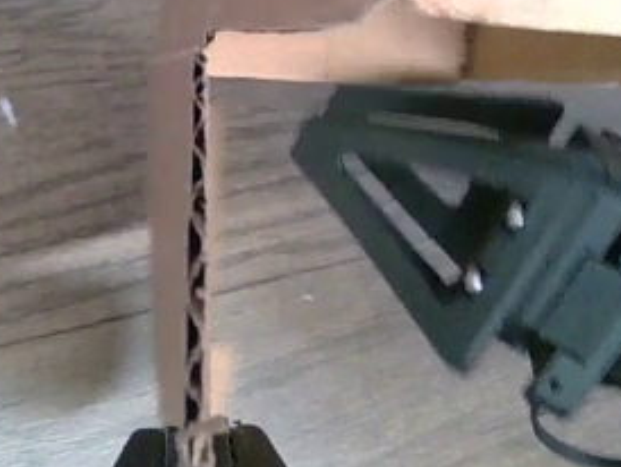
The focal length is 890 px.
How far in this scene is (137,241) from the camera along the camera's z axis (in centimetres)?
33.5

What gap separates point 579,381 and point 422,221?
0.09 metres

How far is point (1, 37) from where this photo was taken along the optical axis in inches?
12.23

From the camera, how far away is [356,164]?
1.148ft

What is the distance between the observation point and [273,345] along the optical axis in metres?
0.37

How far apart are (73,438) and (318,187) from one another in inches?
5.44

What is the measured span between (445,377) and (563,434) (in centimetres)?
7.6

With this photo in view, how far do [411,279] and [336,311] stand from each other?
13.3 centimetres

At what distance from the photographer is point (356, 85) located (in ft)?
0.93

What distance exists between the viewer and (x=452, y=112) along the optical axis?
29.6cm

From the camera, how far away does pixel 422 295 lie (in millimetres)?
252

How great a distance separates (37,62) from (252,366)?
0.15 metres

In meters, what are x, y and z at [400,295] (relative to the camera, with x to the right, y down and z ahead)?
(0.024, 0.017, 0.256)

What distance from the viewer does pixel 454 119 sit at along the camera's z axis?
0.30 meters

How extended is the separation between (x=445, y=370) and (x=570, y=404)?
162mm

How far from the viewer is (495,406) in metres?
0.43

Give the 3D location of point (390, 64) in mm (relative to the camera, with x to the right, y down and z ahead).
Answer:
(25, -53, 280)

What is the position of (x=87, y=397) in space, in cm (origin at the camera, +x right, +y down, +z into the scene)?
(-8.2, 6.0, 32.4)
